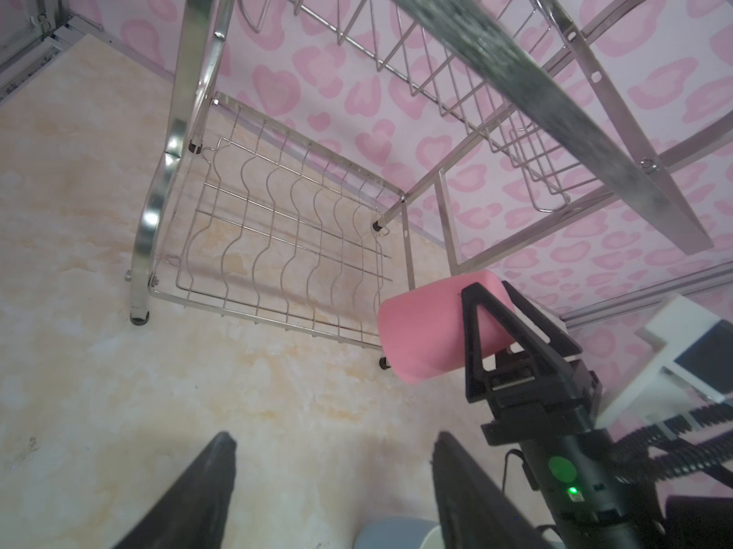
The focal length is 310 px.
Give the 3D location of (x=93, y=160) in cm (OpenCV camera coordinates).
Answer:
(-30.4, -11.9, 30.7)

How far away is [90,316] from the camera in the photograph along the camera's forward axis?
0.256m

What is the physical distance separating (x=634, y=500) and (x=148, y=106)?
587 millimetres

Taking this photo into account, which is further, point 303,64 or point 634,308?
point 634,308

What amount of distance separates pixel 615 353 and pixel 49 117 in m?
1.137

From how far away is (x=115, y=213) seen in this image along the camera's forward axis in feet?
0.989

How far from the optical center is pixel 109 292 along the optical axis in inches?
10.73

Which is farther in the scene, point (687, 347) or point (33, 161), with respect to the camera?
point (33, 161)

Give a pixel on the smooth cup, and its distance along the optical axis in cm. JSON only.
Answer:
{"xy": [420, 327], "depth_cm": 27.4}

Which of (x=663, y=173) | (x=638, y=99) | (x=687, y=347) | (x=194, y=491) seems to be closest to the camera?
(x=194, y=491)

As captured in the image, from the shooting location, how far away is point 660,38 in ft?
1.366

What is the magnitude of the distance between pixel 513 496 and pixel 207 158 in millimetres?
654

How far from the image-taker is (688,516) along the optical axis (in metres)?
0.195

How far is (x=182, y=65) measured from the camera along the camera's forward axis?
0.524ft

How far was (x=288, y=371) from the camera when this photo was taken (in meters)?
0.356

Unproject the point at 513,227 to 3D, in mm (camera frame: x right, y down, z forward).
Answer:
(295, -90, 670)

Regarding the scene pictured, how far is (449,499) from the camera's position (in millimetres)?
85

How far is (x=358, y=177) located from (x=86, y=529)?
534 millimetres
